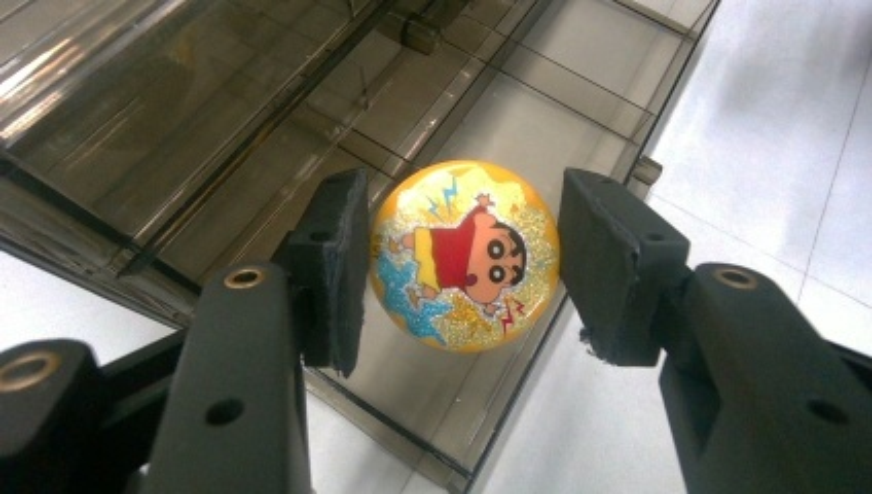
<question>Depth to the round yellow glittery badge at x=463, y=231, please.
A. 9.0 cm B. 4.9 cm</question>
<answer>A</answer>
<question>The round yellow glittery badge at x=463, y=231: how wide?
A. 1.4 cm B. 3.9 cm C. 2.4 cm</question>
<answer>B</answer>
